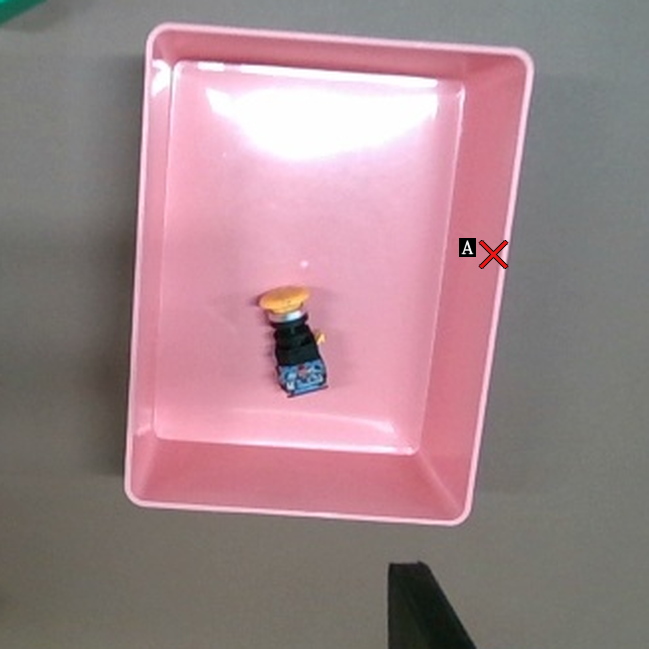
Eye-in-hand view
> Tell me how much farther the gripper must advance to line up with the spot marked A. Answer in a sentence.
That'd be 0.337 meters.
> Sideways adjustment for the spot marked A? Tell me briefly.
Around 0.194 meters right.
